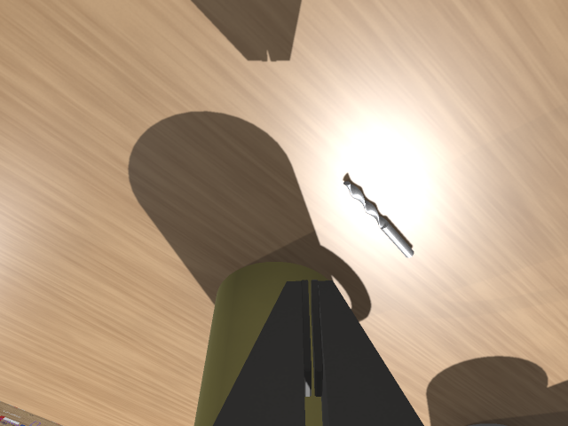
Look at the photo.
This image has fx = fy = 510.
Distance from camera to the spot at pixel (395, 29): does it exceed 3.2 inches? yes
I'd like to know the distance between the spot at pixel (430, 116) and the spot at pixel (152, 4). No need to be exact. 4 inches
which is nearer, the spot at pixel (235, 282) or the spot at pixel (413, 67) the spot at pixel (413, 67)
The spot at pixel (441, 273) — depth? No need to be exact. 10 inches
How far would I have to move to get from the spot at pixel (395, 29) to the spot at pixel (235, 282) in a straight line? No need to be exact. 5 inches
